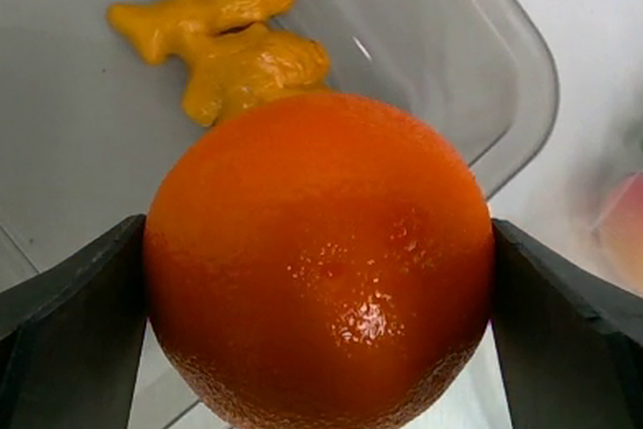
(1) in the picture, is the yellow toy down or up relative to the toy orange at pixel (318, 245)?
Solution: Up
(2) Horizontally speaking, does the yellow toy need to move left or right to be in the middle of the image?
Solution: Right
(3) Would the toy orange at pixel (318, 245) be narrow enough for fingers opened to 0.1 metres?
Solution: Yes
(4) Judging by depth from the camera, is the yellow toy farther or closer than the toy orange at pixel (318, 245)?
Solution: Farther
